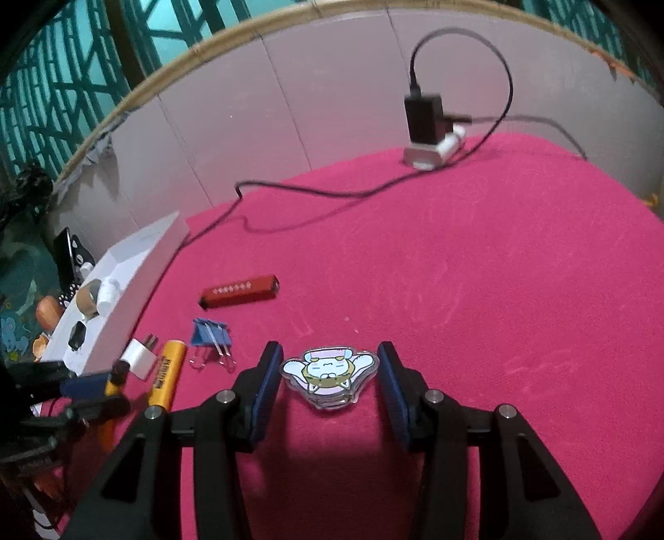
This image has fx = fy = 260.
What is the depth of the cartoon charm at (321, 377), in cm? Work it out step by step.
True size ≈ 3.8 cm
Edge pixels: (286, 379), (371, 376)
Size in the image = √((371 - 286)² + (379 - 376)²) = 85 px
Distance from the camera = focal length × true size / size in the image = 260 × 3.8 / 85 = 11.6 cm
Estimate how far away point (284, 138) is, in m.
0.358
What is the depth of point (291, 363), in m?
0.114
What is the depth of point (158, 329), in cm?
22.5
